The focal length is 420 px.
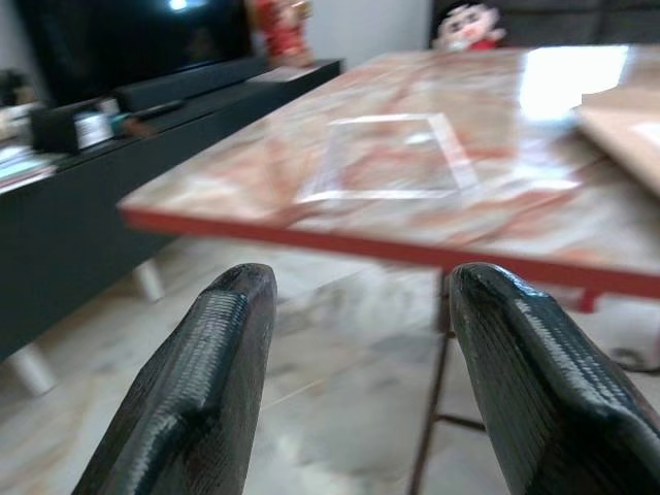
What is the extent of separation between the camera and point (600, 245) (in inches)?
8.94

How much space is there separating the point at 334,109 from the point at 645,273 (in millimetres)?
416

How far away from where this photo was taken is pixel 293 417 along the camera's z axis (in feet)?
3.12

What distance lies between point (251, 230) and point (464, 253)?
0.455ft

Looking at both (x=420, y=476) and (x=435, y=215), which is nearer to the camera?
(x=435, y=215)

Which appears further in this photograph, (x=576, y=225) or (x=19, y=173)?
(x=19, y=173)

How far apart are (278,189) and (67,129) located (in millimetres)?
876

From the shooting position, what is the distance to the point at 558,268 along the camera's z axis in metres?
0.22

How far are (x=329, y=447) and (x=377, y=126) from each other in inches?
27.82

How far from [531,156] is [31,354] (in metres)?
1.14

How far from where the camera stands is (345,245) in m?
0.26

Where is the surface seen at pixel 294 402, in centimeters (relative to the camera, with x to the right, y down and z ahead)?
(-9.0, 36.8, 98.2)

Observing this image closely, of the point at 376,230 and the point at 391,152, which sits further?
the point at 391,152

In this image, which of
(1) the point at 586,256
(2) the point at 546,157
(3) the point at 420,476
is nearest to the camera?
(1) the point at 586,256

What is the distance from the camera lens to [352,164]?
358 mm

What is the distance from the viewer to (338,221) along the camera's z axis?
27.2 centimetres

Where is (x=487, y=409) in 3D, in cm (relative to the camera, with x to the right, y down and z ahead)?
(3.1, 3.3, 8.4)

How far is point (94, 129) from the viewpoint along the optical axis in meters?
1.01

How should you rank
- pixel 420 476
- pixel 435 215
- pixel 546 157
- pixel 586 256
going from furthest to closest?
1. pixel 420 476
2. pixel 546 157
3. pixel 435 215
4. pixel 586 256

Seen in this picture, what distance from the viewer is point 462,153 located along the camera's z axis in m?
0.36

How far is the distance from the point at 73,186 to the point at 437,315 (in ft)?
3.17

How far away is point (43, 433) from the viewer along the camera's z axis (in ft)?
3.06

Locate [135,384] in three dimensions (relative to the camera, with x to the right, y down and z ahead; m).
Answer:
(-0.029, 0.020, 0.061)
